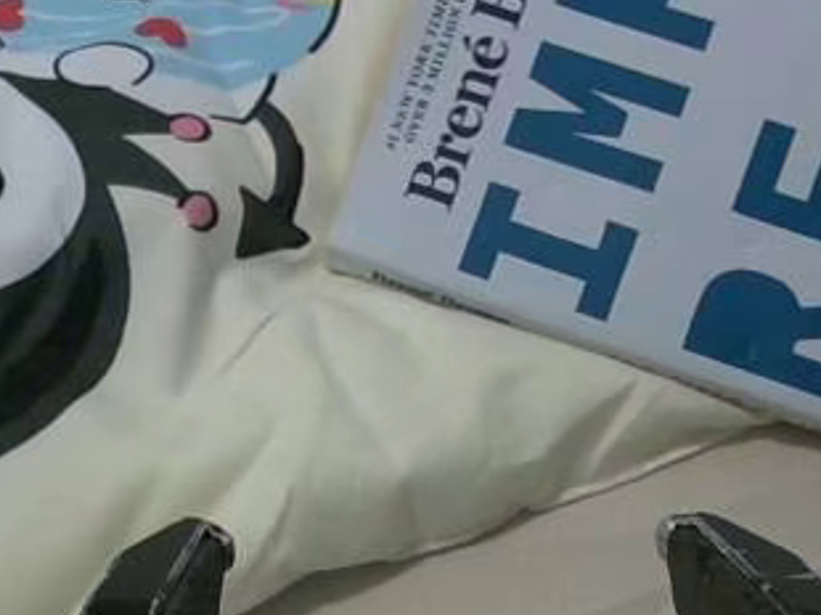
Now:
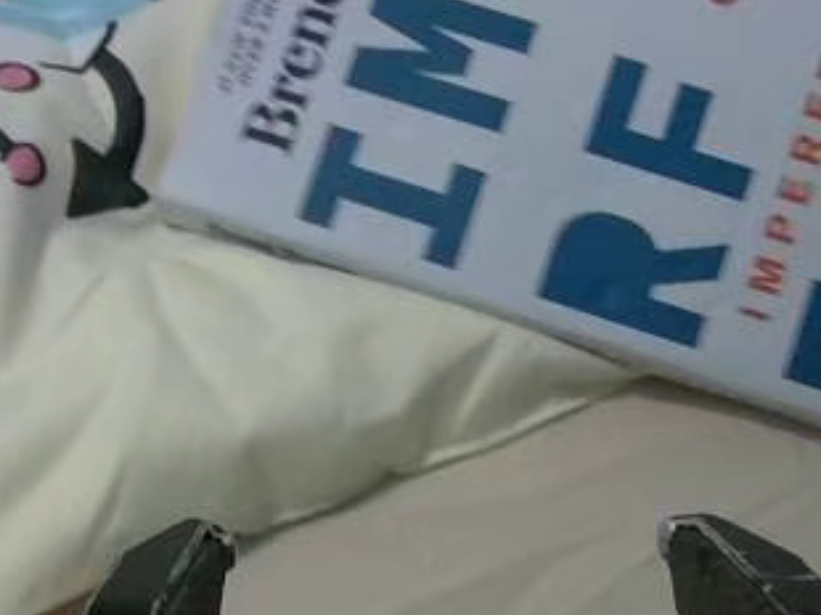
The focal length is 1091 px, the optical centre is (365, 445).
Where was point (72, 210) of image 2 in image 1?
[240, 252]
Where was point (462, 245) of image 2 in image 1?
[614, 299]
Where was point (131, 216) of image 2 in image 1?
[292, 256]
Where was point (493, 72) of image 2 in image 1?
[647, 135]
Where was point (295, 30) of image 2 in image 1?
[458, 92]
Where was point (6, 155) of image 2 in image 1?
[183, 202]
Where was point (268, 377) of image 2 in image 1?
[425, 418]
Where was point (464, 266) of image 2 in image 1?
[615, 318]
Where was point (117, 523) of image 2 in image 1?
[284, 551]
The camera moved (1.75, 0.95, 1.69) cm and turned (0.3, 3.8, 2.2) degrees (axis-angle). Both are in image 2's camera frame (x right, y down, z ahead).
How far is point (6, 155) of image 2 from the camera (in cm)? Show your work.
Same point in image 1: (183, 202)
Lens distortion: small
Corrected for the turn = (183, 202) rotated by (-0.3, -3.8, -2.2) degrees = (99, 213)
Disparity in x = 99 - 6 = 93 px
Pixels from centre = 99 - 365 = -266 px
Depth = (focal length × move right - pixels from centre × move ahead) / disparity = (1091 × 1.75 - (-266) × 1.69) / 93 = (1909.25 - (-449.54)) / 93 = 2358.79 / 93 = 25.4 cm
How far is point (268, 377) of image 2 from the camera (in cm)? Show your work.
Same point in image 1: (425, 418)
Lens distortion: small
Corrected for the turn = (425, 418) rotated by (-0.3, -3.8, -2.2) degrees = (352, 423)
Disparity in x = 352 - 268 = 84 px
Pixels from centre = 352 - 365 = -13 px
Depth = (focal length × move right - pixels from centre × move ahead) / disparity = (1091 × 1.75 - (-13) × 1.69) / 84 = (1909.25 - (-21.97)) / 84 = 1931.22 / 84 = 23.0 cm
